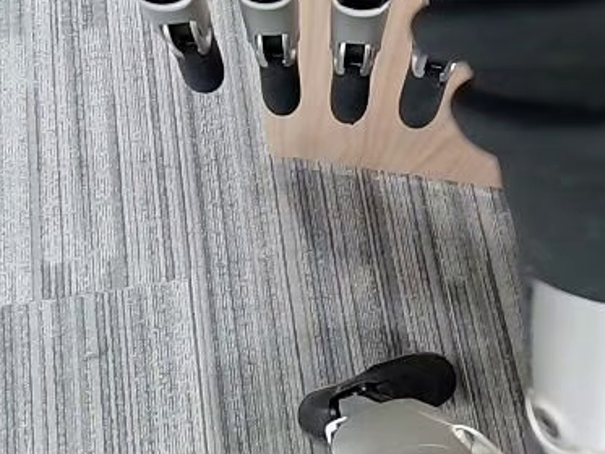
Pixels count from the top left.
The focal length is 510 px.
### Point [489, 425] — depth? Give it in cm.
Around 58.7 cm.

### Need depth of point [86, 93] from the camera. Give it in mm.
Roughly 683 mm from the viewpoint.

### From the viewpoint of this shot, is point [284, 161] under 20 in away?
No

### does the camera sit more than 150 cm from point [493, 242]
No

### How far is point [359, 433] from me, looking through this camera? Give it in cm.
Maybe 34.2 cm.

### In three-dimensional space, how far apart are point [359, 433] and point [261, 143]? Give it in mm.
My estimate is 421 mm.

